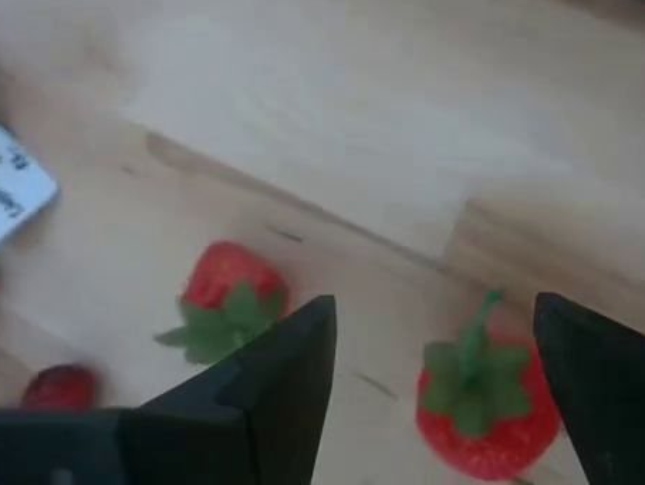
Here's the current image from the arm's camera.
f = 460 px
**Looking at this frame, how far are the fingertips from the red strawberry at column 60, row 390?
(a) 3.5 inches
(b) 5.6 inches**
(b)

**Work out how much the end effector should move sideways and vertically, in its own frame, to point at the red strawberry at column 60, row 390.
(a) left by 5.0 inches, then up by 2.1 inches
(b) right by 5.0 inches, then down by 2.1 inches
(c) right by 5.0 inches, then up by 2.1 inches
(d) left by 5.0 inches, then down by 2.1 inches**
(d)

